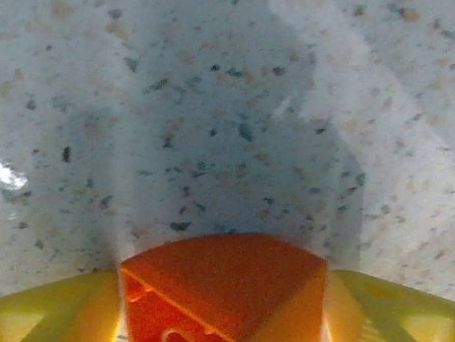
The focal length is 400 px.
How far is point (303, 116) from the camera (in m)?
0.082
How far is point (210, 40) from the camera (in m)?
0.076
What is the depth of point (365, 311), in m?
0.069
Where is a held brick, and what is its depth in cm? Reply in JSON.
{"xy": [221, 302], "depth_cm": 7.2}
